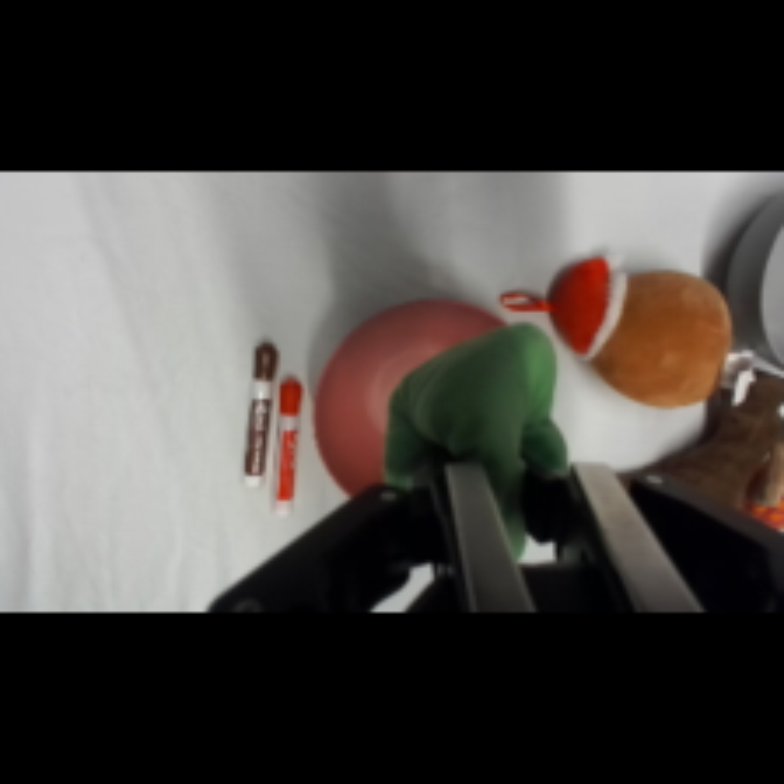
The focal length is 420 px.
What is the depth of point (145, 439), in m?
0.36
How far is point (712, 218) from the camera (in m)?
0.35
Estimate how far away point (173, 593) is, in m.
0.40
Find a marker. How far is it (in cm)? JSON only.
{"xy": [288, 390], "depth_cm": 35.0}
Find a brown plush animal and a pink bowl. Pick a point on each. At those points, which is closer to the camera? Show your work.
Brown plush animal: at (659, 337), depth ≈ 30.1 cm
Pink bowl: at (355, 390), depth ≈ 35.1 cm
Compare the depths: 30.1 < 35.1
Answer: brown plush animal
